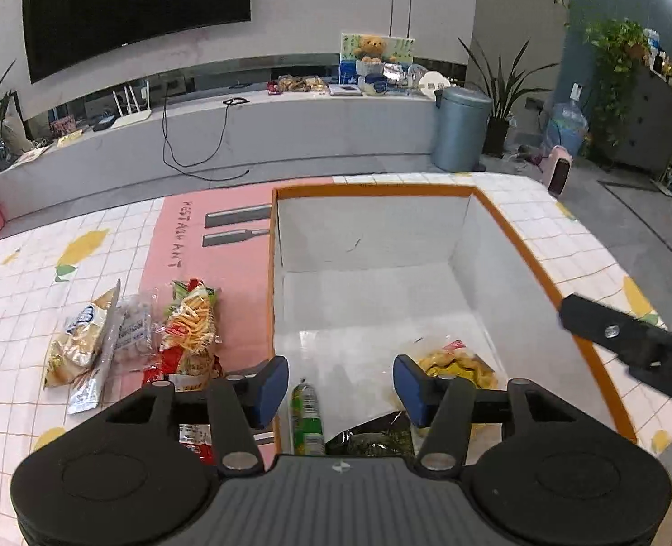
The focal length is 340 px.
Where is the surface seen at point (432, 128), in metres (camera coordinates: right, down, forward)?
(0.473, -0.713, 1.514)

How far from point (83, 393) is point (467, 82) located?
6.792ft

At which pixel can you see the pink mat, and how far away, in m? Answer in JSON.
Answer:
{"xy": [189, 234], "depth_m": 0.434}

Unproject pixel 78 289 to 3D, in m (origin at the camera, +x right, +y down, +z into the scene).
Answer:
(-0.342, 0.019, 0.353)

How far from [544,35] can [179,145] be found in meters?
2.161

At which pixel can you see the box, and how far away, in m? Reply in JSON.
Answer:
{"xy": [538, 270], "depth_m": 0.238}

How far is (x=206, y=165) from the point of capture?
1.415 meters

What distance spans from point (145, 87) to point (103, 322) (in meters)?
1.537

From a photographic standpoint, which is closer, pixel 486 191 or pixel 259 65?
pixel 486 191

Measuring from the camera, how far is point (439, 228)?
0.359 m

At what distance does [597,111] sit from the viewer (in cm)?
169.6

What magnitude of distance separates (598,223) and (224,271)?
170.6cm

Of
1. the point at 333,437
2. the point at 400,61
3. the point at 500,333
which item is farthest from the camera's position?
the point at 400,61

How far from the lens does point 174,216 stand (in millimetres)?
470

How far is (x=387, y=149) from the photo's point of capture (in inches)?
61.34

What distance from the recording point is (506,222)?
0.916 feet

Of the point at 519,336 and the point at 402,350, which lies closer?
the point at 519,336

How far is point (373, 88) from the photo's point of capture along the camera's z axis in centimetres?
137.9

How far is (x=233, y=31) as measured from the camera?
1224mm
